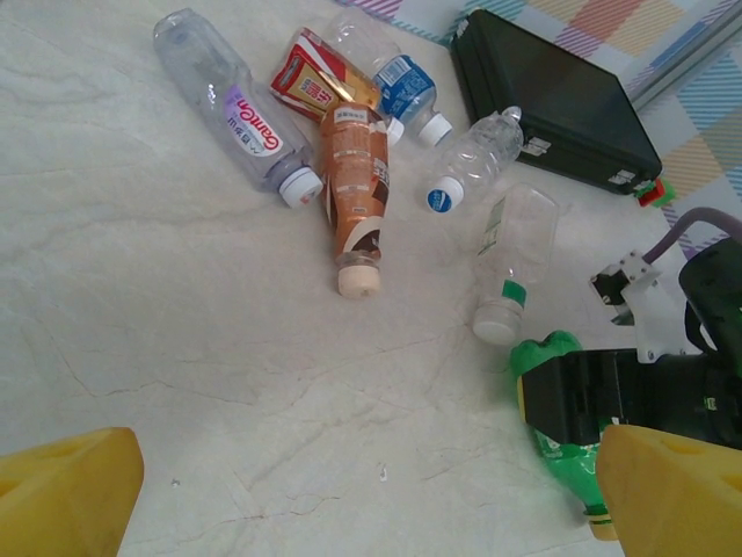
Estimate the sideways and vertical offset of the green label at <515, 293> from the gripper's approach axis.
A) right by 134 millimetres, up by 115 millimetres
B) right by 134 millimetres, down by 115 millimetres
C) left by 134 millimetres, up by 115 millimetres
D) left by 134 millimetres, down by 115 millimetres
B) right by 134 millimetres, down by 115 millimetres
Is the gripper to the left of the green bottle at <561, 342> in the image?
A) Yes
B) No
A) Yes
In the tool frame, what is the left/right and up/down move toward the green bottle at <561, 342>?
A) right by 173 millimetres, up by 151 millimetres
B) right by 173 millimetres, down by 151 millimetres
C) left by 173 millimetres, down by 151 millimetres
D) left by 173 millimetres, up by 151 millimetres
B) right by 173 millimetres, down by 151 millimetres
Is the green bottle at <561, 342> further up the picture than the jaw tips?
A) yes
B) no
A) yes
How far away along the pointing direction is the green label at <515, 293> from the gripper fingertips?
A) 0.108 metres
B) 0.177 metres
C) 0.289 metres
C) 0.289 metres
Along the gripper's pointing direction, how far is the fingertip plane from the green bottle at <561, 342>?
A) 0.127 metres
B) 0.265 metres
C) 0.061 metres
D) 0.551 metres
B) 0.265 metres
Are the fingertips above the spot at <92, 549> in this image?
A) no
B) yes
B) yes
